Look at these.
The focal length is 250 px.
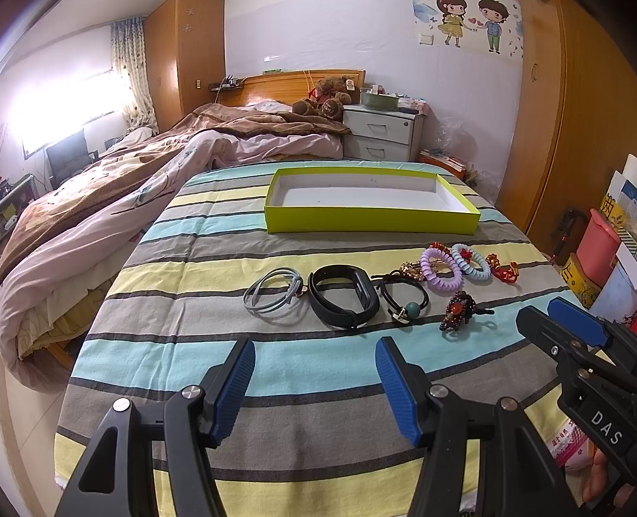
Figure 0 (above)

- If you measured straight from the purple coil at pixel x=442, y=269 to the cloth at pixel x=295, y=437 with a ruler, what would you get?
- The distance is about 21.5 cm.
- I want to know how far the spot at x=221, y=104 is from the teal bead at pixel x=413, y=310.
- approx 259.9 cm
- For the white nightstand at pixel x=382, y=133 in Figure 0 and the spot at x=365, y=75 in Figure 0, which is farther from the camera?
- The spot at x=365, y=75 in Figure 0 is the farther one.
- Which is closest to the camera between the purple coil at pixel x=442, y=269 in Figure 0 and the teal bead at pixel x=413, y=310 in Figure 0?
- I'd say the teal bead.
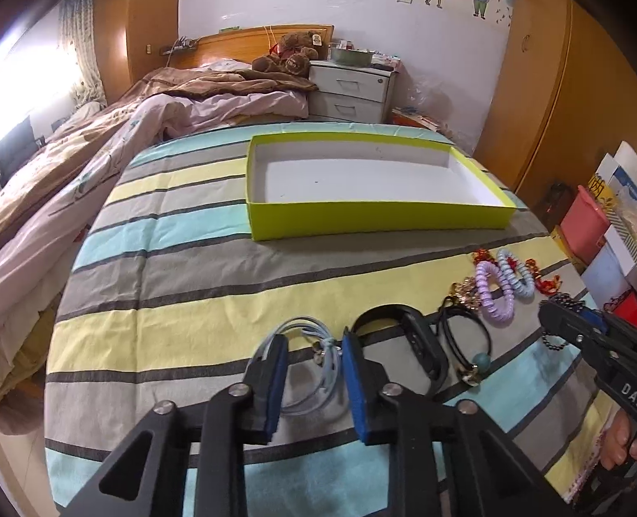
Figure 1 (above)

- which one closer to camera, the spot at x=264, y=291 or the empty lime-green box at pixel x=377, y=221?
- Looks like the spot at x=264, y=291.
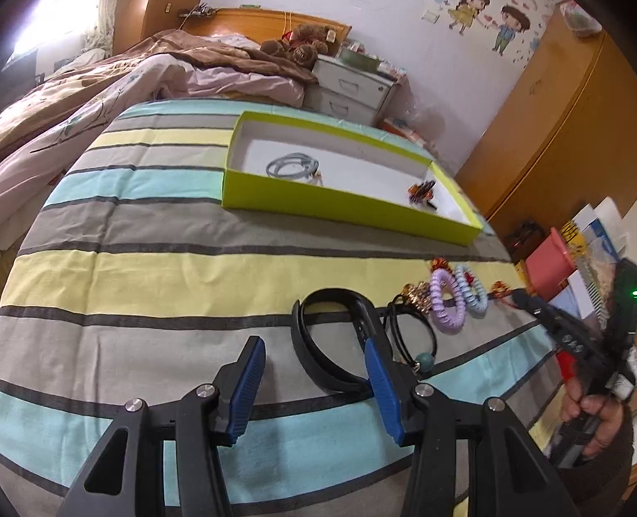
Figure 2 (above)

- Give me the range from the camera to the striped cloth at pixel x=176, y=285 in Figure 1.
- I'd say 15.5 cm.
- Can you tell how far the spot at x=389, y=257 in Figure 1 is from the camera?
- I'd say 19.1 cm.
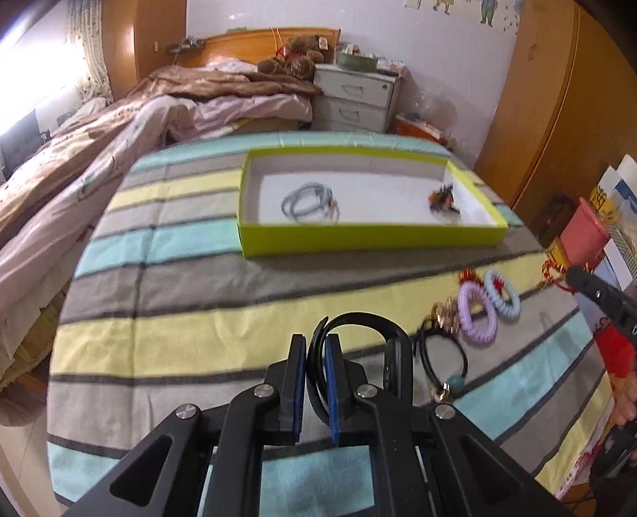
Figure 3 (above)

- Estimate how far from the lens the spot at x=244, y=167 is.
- 24.3 cm or so.
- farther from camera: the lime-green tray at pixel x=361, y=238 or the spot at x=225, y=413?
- The farther one is the lime-green tray at pixel x=361, y=238.
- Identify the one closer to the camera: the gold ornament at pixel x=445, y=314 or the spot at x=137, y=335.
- The nearer one is the spot at x=137, y=335.
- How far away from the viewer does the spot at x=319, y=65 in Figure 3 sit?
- Roughly 99.9 cm from the viewpoint.
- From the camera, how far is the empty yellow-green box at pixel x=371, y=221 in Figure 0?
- About 28.9 cm.
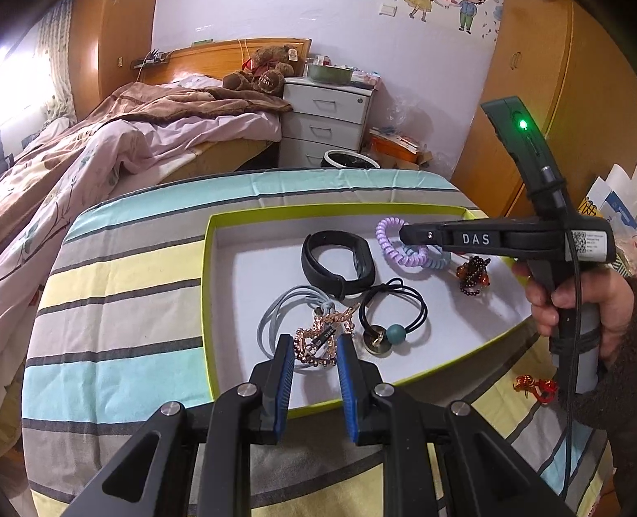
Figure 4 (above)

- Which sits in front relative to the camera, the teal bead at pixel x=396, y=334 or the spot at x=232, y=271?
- the teal bead at pixel x=396, y=334
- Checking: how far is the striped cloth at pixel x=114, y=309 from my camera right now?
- The camera is 14.2 cm from the striped cloth at pixel x=114, y=309.
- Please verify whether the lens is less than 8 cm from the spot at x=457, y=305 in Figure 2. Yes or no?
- no
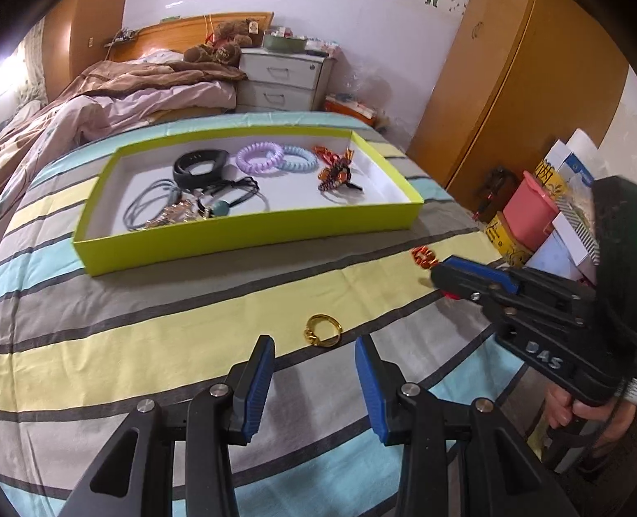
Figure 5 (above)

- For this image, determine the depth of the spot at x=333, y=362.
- It's 13.5 cm away.
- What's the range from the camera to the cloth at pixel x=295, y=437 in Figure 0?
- About 12.2 cm from the camera.
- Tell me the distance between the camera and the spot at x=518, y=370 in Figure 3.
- Depth: 14.6 cm.
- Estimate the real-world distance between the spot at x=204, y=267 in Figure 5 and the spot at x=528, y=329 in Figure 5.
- roughly 18.9 cm
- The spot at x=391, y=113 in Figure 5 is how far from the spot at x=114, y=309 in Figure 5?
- Roughly 168.0 cm in a straight line.
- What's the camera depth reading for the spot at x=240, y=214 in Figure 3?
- 19.2 cm, roughly.
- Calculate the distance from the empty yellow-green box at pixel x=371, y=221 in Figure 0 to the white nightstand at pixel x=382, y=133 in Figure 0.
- The distance is about 113.7 cm.
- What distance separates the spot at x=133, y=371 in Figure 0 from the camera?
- The camera is 14.2 cm from the spot at x=133, y=371 in Figure 0.
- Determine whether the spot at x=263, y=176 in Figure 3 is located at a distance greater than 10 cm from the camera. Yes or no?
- yes
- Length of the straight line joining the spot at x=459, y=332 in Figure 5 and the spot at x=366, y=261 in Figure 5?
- 9.2 cm or so.
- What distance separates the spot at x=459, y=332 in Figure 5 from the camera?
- I'd say 16.6 cm.
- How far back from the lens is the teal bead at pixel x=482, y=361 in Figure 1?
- Looks like 12.4 cm.
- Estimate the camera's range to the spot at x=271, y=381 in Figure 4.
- 8.3 cm or so.
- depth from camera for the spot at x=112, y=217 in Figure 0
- About 46.2 cm.
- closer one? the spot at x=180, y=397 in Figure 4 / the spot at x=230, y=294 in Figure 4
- I'd say the spot at x=180, y=397 in Figure 4.
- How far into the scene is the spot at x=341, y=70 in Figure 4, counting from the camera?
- Somewhere near 89.6 cm.
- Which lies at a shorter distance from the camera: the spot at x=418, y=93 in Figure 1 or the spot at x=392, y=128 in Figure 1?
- Pretty sure it's the spot at x=392, y=128 in Figure 1.
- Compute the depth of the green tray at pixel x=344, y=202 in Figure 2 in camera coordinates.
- 19.8 cm.
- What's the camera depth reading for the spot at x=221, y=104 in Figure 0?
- 200.5 cm or so.
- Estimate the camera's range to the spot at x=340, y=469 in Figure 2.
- Depth: 9.5 cm.
